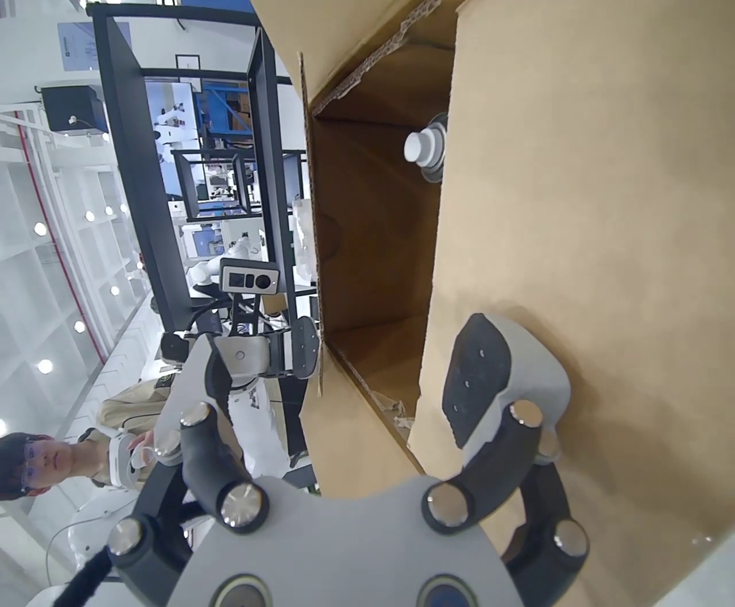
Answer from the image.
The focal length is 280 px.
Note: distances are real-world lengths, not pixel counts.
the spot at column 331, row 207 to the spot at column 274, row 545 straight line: 10 inches
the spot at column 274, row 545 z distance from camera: 2 inches
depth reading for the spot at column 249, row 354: 11 inches
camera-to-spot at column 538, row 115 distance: 3 inches
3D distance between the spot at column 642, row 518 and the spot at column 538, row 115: 5 inches
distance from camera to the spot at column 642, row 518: 3 inches
